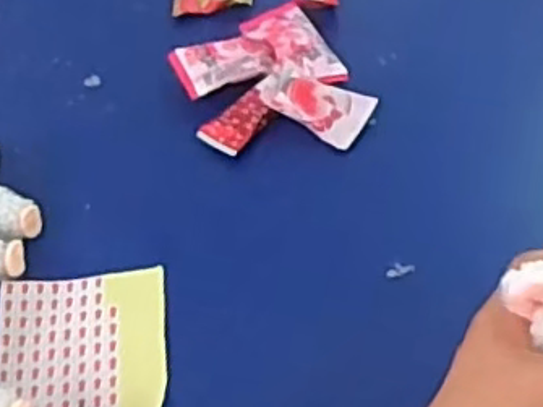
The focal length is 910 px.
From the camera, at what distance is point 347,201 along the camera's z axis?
0.604m

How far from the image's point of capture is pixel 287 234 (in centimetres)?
58.8

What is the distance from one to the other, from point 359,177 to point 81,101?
22.2 centimetres

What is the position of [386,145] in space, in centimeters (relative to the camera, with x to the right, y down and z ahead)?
(8.0, -4.0, 63.4)

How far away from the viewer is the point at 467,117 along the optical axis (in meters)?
0.644

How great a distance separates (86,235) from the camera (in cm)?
61.0

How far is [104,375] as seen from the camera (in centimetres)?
53.8

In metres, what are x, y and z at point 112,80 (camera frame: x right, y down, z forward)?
(-0.119, -0.092, 0.705)

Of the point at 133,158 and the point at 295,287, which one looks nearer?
the point at 295,287

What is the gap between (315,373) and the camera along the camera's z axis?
1.720ft

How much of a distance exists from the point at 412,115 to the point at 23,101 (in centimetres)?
29.2

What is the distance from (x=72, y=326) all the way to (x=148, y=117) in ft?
0.587

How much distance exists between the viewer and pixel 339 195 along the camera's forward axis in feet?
1.994

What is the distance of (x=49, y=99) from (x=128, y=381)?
0.858ft

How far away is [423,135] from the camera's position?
63.5 centimetres

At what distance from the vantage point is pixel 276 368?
528mm

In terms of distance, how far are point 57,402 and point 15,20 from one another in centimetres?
36.3

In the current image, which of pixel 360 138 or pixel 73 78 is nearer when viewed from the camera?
pixel 360 138

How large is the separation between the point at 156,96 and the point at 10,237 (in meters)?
0.160

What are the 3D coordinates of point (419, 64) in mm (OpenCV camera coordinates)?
(111, -104, 690)

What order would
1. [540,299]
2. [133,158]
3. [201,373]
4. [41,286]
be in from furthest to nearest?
1. [133,158]
2. [41,286]
3. [201,373]
4. [540,299]

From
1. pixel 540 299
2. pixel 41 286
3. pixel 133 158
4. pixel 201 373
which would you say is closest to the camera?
pixel 540 299

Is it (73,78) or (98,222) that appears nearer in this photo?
(98,222)
